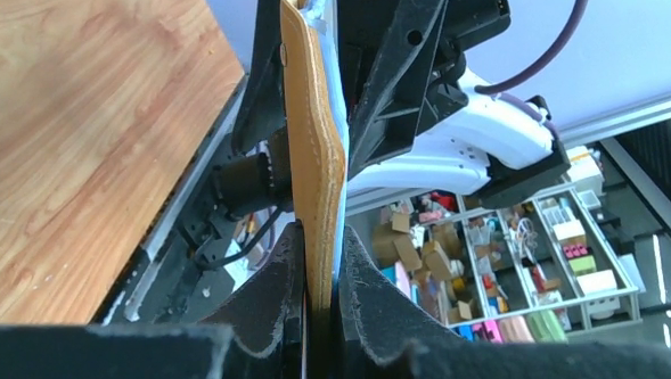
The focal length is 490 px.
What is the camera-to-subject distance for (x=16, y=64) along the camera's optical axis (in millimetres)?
345

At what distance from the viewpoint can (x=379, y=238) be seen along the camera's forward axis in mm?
4506

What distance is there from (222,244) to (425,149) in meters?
0.24

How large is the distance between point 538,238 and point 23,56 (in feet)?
16.50

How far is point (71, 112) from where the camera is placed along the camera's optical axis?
38.3 cm

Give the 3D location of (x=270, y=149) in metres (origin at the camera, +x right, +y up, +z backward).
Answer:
(-0.069, 0.042, -0.519)

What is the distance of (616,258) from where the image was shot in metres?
4.22

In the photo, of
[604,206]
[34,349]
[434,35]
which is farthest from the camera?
[604,206]

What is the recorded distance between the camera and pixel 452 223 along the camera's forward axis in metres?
5.17

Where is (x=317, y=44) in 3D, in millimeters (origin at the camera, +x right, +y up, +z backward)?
(-4, 34, -114)

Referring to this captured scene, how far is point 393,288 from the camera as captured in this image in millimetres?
95

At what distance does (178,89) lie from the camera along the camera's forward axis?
550 millimetres

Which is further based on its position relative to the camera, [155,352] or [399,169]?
[399,169]

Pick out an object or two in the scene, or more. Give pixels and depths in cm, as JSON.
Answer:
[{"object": "holder", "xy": [316, 124], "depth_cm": 10.4}]

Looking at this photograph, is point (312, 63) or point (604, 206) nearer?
point (312, 63)

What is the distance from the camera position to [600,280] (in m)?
4.25

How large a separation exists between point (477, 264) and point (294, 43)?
4922mm

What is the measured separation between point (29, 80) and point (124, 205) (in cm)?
12.0
